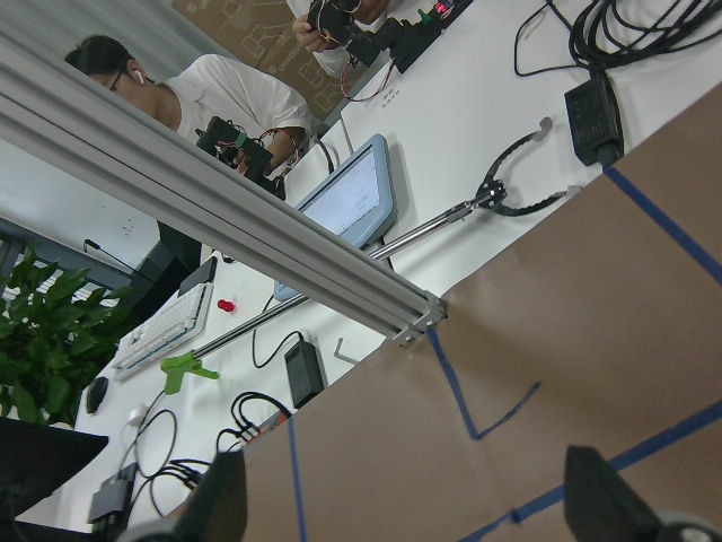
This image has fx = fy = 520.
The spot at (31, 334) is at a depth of 264.2 centimeters.
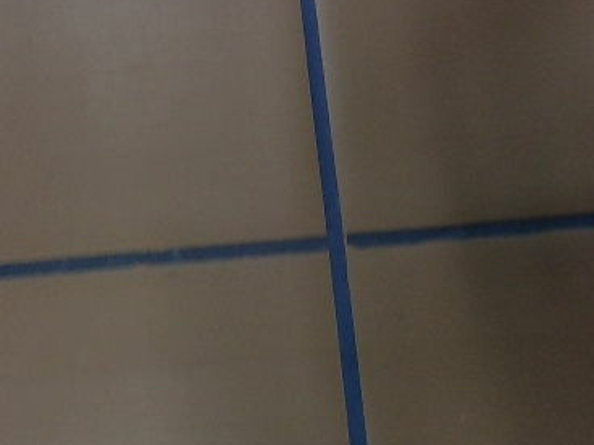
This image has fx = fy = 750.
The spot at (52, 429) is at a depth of 42.5 centimeters.
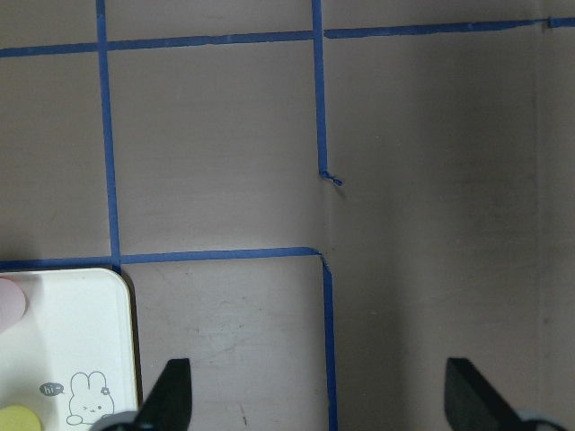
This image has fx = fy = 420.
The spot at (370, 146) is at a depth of 46.3 centimeters.
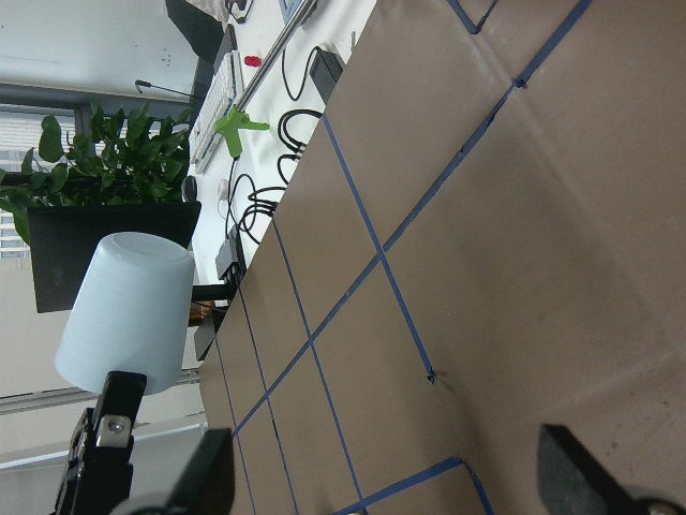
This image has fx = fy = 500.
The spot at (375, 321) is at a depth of 61.5 centimeters.
